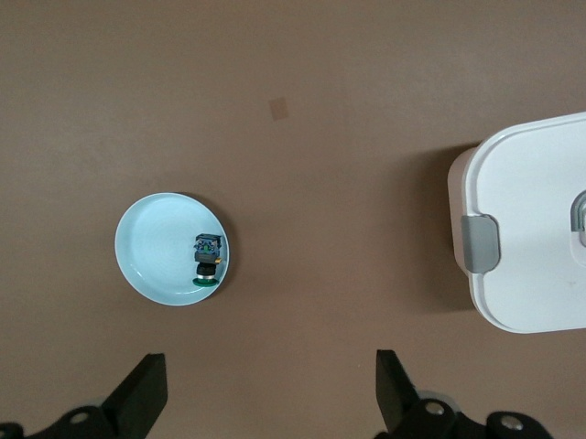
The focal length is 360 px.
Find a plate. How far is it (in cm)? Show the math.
Position in the image: (157, 230)
Edge pixels: (115, 249), (228, 249)
Apparent span = 228 - 115 = 113 px
True span: about 18.1 cm
Distance = focal length * true span / apparent span = 360 * 18.1 / 113 = 57.7 cm
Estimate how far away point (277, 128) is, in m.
0.526
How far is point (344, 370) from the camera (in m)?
0.596
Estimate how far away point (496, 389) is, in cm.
58.2
